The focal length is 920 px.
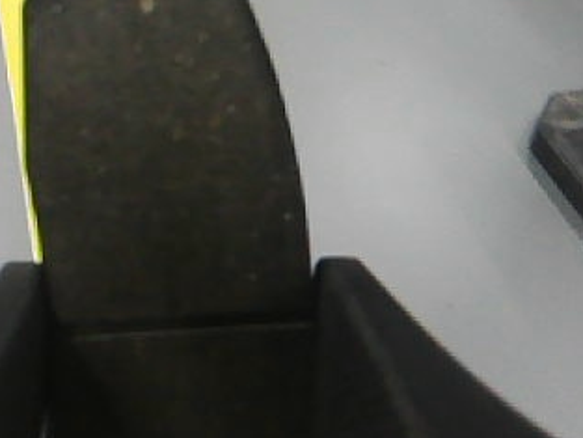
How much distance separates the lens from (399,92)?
1.722 metres

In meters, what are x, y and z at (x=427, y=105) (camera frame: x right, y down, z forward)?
(0.248, -0.209, 1.708)

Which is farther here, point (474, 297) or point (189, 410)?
point (474, 297)

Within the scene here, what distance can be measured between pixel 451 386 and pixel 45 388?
5.2 cm

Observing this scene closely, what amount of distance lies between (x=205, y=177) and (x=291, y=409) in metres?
0.032

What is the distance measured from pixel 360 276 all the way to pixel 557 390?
1294 mm

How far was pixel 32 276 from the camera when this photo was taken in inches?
4.64

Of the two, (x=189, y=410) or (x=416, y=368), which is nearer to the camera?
(x=416, y=368)

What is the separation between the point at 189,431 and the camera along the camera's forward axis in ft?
0.406

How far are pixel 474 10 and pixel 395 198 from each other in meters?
0.599

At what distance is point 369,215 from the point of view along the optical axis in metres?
1.505

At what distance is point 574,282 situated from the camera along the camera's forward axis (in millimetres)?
1482

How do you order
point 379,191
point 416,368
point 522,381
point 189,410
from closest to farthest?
point 416,368
point 189,410
point 522,381
point 379,191

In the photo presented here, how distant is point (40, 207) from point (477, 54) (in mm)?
1789

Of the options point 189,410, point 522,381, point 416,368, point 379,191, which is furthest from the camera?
point 379,191

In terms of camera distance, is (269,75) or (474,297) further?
(474,297)

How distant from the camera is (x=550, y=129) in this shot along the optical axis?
5.346 ft

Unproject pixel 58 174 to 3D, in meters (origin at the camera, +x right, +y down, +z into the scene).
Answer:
(-0.030, -0.005, 0.116)

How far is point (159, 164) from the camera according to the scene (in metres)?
0.117

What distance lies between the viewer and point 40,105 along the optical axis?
0.374ft

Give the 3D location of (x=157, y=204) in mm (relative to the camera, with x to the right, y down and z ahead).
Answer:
(-17, -2, 117)

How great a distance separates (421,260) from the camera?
4.796ft
